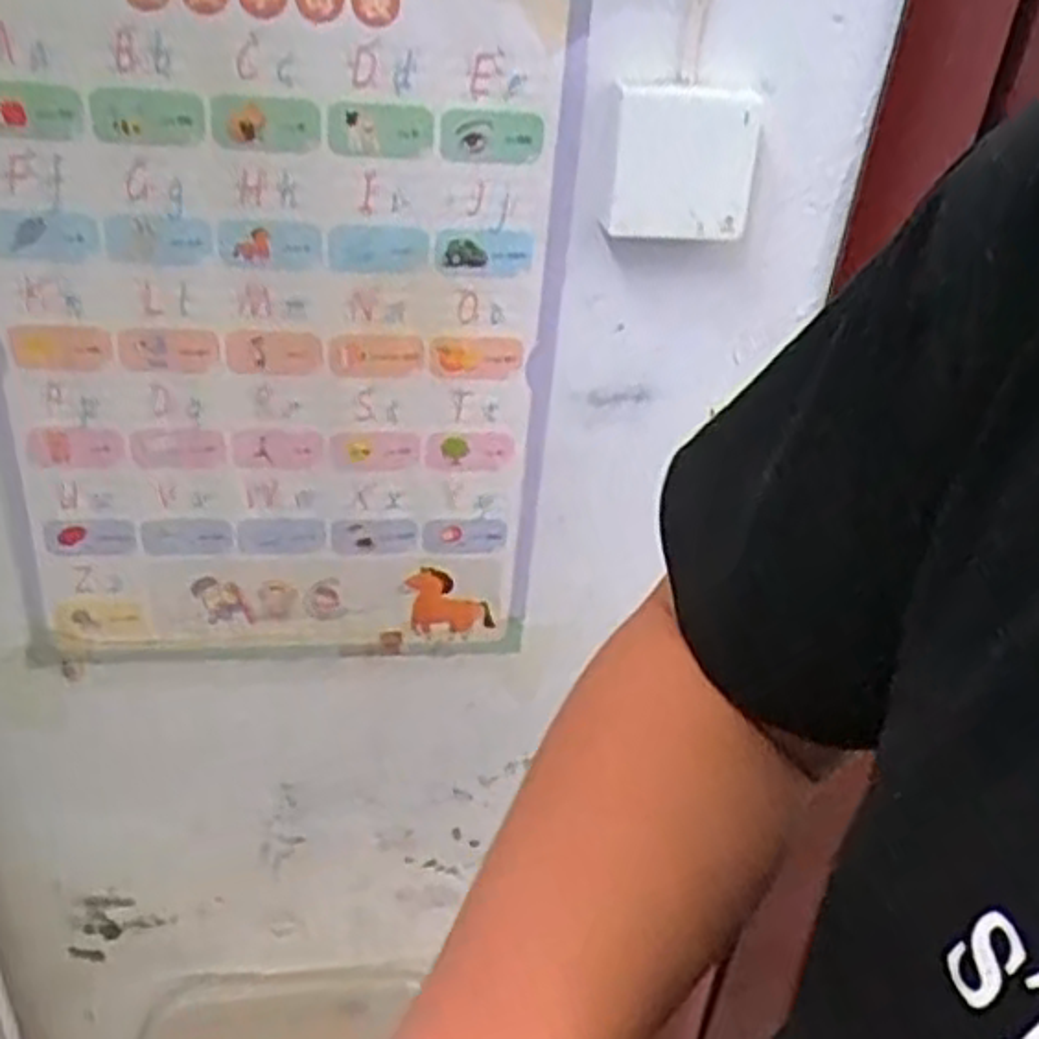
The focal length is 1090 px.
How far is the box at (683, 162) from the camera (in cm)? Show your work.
Edges: (613, 164), (756, 164)
Physical span ≈ 8.8 cm
Span in the image = 756 - 613 = 143 px
Depth = focal length × physical span / span in the image = 1090 × 8.8 / 143 = 67.1 cm
